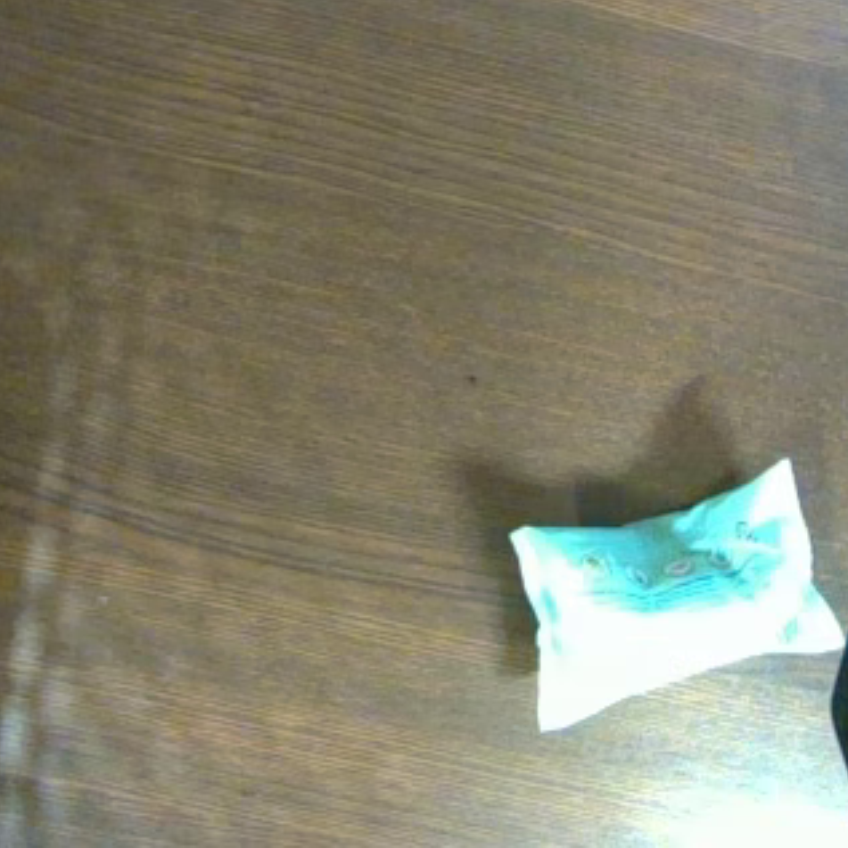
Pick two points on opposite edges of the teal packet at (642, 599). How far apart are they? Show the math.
Physical size ≈ 11.7 cm
Edges: (536, 630), (811, 550)
Size in pixels = sqrt((811 - 536)^2 + (630 - 550)^2) = 286 px
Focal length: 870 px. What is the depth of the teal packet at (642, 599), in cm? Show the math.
Distance from the camera = focal length * physical size / size in pixels = 870 * 11.7 / 286 = 35.6 cm
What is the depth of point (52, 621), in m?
0.36
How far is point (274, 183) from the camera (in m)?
0.38
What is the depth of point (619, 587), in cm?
34.5
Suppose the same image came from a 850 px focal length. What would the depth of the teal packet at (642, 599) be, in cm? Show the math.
Distance from the camera = focal length * physical size / size in pixels = 850 * 11.7 / 286 = 34.8 cm
